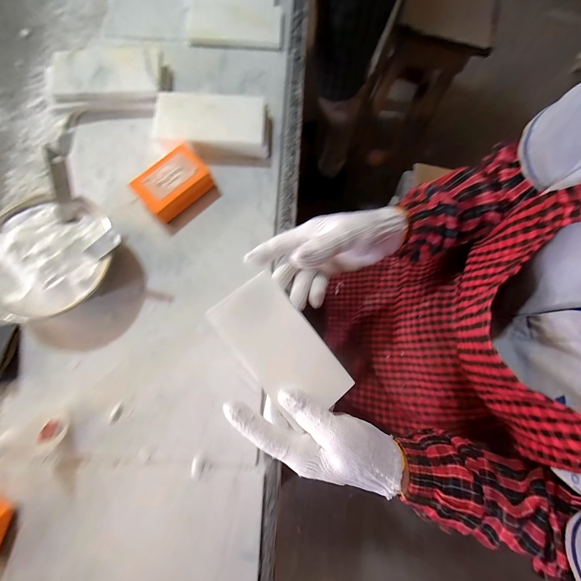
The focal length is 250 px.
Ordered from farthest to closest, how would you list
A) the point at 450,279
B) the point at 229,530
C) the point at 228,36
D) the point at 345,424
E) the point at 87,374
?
the point at 228,36, the point at 450,279, the point at 87,374, the point at 229,530, the point at 345,424

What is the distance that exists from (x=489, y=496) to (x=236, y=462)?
25.6 centimetres

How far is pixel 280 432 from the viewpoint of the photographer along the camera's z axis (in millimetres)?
228

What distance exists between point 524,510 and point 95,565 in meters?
0.431

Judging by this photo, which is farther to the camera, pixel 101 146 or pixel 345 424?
pixel 101 146

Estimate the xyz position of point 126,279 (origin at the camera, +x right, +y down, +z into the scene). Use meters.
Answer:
(-0.213, -0.014, 0.325)

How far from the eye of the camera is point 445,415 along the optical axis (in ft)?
1.110

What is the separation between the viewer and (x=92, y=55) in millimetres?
365

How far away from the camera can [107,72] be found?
35.8cm

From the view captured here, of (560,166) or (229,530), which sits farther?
(229,530)

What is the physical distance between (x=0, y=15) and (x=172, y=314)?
0.640 m

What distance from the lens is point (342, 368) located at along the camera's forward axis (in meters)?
0.255

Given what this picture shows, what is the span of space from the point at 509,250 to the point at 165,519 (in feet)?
1.455

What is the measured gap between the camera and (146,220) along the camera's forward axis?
0.347 meters

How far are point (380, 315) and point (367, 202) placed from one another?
3.266ft

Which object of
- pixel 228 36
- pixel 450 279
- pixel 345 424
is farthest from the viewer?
pixel 228 36

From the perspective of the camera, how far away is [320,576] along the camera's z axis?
0.923 meters

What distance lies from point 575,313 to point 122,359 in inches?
17.41

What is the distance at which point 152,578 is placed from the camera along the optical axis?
261 millimetres

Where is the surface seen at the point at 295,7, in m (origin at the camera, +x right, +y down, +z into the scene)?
(0.010, -0.505, 0.446)

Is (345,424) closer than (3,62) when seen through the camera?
Yes

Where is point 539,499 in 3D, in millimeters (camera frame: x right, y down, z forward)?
(220, 185, 222)

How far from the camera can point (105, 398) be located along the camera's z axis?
0.997 ft
